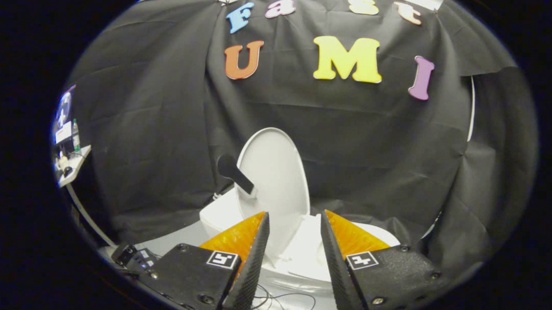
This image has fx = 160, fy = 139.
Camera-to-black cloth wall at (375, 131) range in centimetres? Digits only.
38
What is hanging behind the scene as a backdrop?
Dark, wrinkled fabric
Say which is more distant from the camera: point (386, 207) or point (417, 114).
point (386, 207)
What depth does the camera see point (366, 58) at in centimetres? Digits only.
32
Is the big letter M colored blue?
No, the big letter M is yellow.
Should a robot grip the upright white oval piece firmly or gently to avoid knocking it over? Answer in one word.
Gently
